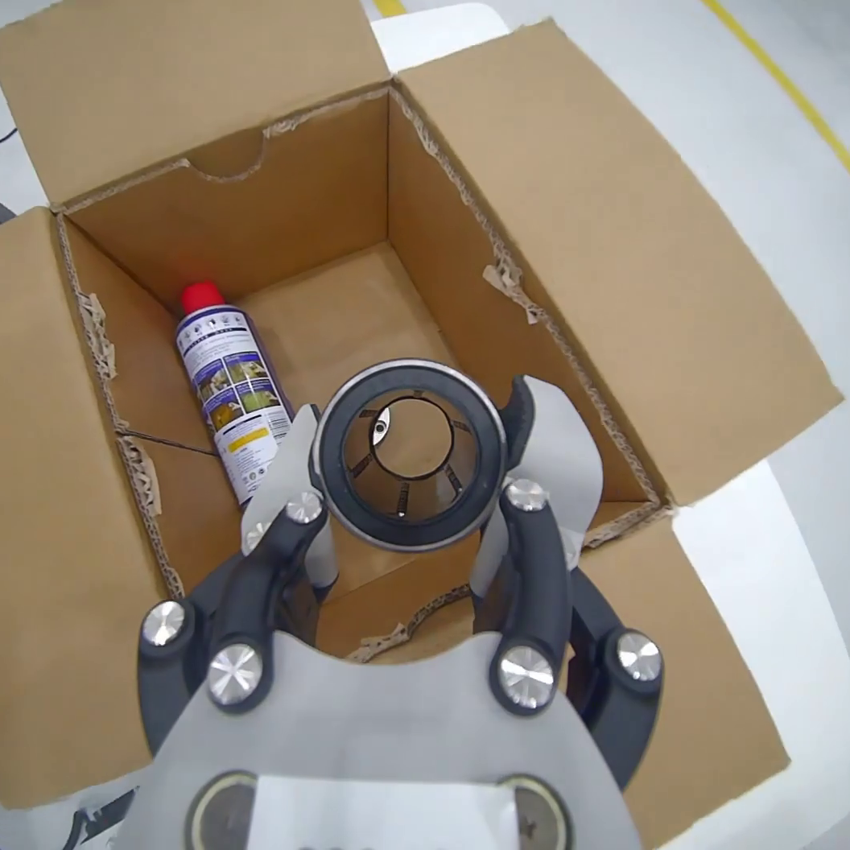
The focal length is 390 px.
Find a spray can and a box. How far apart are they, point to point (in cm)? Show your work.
Spray can: pixel (247, 414), depth ≈ 27.9 cm
Box: pixel (484, 211), depth ≈ 21.7 cm
Offset across the image ≈ 19.7 cm
Depth offset = 27.9 - 21.7 = 6.2 cm
Distance = √(offset across the image² + depth offset²) = √(19.7² + 6.2²) = 20.7 cm
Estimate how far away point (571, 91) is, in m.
0.23
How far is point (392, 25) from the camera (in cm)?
43.9
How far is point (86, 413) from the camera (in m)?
0.19
